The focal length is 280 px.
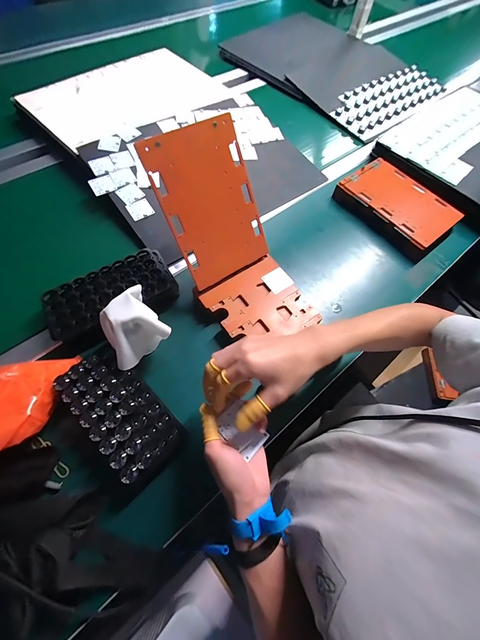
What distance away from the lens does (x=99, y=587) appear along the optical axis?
0.332 metres

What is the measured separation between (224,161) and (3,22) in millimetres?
2052

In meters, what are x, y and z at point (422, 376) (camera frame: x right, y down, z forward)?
(0.544, 0.168, 0.831)

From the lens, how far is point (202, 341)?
1.661ft

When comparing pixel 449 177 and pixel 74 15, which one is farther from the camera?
pixel 74 15

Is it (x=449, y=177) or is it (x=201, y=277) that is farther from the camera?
(x=449, y=177)

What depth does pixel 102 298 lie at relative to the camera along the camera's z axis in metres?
0.465

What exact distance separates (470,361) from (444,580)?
0.787ft

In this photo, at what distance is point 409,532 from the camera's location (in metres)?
0.213

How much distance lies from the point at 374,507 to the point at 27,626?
16.01 inches

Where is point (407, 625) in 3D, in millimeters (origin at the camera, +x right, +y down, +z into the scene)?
(107, 194, 177)

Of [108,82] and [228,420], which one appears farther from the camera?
[108,82]

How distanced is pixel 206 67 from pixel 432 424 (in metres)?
2.097

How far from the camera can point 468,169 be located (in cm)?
63.6

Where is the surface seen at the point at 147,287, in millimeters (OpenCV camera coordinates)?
(-160, -56, 484)

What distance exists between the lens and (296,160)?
70.1 cm

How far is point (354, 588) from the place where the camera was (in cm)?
21.2

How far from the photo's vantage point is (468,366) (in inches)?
13.09

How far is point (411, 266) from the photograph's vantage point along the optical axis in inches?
23.65

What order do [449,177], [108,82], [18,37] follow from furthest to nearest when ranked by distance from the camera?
[18,37] > [108,82] > [449,177]

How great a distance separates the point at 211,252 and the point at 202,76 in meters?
0.653

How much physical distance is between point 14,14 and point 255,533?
96.72 inches

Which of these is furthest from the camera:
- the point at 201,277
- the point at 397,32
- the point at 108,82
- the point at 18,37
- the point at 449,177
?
the point at 18,37
